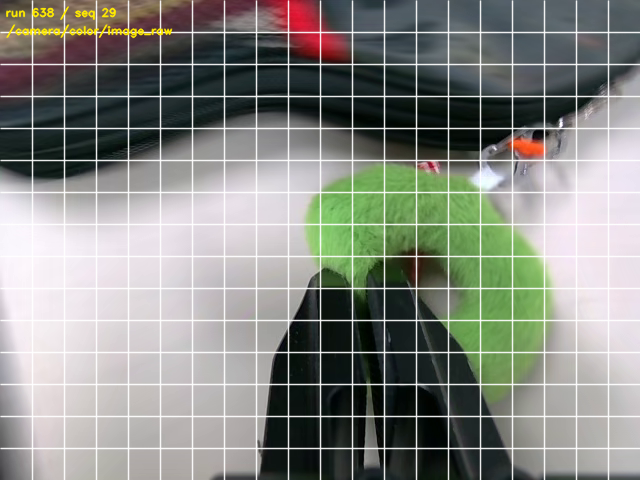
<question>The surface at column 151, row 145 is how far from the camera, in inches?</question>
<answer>It's 4.7 inches away.</answer>
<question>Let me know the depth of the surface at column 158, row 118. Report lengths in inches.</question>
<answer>The camera is 4.4 inches from the surface at column 158, row 118.</answer>
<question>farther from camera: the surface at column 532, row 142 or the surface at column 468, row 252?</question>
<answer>The surface at column 532, row 142 is deeper.</answer>
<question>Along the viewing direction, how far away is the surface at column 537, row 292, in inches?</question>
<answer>I'd say 3.7 inches.</answer>
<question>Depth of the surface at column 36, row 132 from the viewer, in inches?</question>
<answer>I'd estimate 4.1 inches.</answer>
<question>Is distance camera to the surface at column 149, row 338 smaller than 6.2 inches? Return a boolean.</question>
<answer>true</answer>
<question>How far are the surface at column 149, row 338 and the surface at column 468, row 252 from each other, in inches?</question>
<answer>Around 3.4 inches.</answer>
